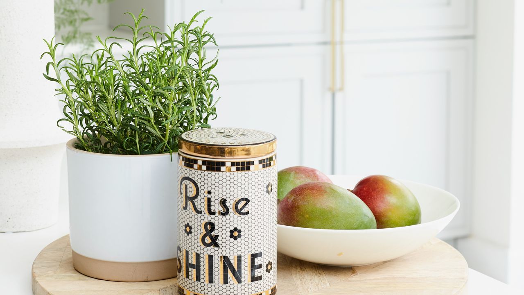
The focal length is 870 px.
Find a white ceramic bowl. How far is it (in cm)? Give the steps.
Position in the image: (369, 238)
Endpoints: (278, 251), (457, 210)
Apparent size = √((457 − 278)² + (251 − 210)²) = 184 px
Real size ≈ 24.9 cm
Distance from the camera = focal length × real size / apparent size = 870 × 24.9 / 184 = 117.7 cm
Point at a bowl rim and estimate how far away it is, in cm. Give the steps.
Position in the image: (390, 228)
Endpoints: (277, 226), (459, 203)
Apparent size = √((459 − 277)² + (226 − 203)²) = 183 px
Real size ≈ 24.4 cm
Distance from the camera = focal length × real size / apparent size = 870 × 24.4 / 183 = 116.0 cm
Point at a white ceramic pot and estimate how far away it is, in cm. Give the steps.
Position in the image: (123, 214)
Endpoints: (108, 155), (138, 281)
Apparent size = √((138 − 108)² + (281 − 155)²) = 130 px
Real size ≈ 17.2 cm
Distance from the camera = focal length × real size / apparent size = 870 × 17.2 / 130 = 115.1 cm
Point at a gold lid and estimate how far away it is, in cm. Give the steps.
Position in the image: (227, 143)
Endpoints: (178, 143), (275, 144)
Apparent size = √((275 − 178)² + (144 − 143)²) = 97 px
Real size ≈ 11.9 cm
Distance from the camera = focal length × real size / apparent size = 870 × 11.9 / 97 = 106.7 cm
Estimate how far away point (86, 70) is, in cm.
114.1
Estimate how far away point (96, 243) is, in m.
1.16
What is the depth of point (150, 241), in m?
1.16
